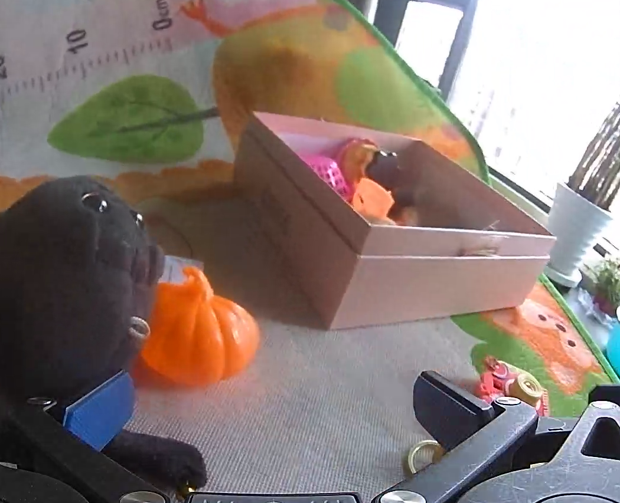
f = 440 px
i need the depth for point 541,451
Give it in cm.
7.9

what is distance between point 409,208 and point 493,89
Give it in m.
2.577

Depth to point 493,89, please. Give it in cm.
250.9

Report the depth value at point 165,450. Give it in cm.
14.0

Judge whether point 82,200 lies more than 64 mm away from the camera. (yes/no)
yes

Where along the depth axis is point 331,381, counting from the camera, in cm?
21.4

